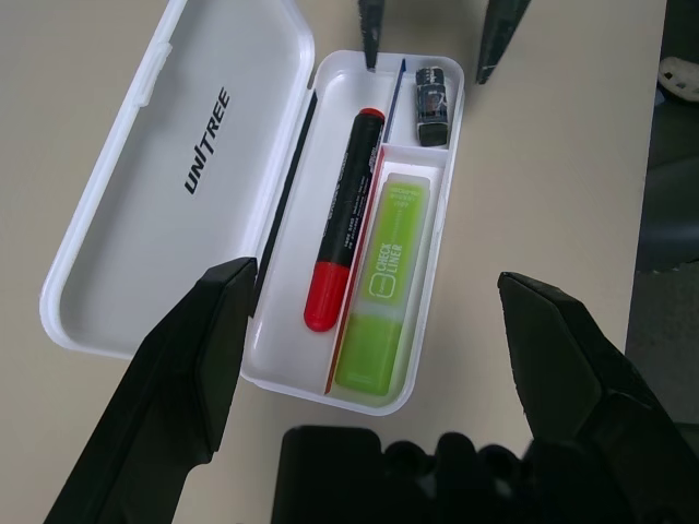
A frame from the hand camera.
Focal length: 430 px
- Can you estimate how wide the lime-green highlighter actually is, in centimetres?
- The lime-green highlighter has a width of 2.5 cm.
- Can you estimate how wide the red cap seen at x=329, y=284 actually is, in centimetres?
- The red cap seen at x=329, y=284 has a width of 1.6 cm.
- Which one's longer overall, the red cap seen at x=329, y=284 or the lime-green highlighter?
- Going by longest dimension, the larger of the red cap seen at x=329, y=284 and the lime-green highlighter is the lime-green highlighter.
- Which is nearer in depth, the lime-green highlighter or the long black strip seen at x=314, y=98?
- Of the two, the lime-green highlighter and the long black strip seen at x=314, y=98, the one nearest the camera is the lime-green highlighter.
